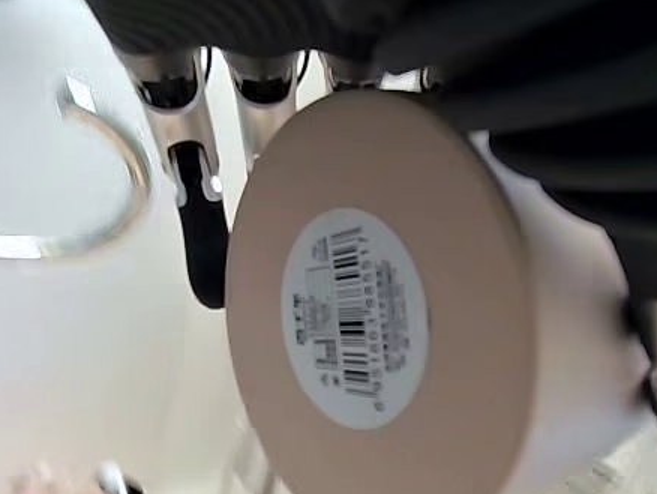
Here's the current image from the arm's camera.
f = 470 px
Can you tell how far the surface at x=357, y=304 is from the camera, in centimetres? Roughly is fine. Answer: 9 centimetres.
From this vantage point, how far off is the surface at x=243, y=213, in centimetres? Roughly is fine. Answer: 12 centimetres.
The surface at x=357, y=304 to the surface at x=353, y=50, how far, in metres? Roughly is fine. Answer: 0.05 metres.
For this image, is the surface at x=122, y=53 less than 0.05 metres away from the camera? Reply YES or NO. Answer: NO.
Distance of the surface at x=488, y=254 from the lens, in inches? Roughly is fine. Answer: 3 inches.
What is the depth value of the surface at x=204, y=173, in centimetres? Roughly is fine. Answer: 14 centimetres.
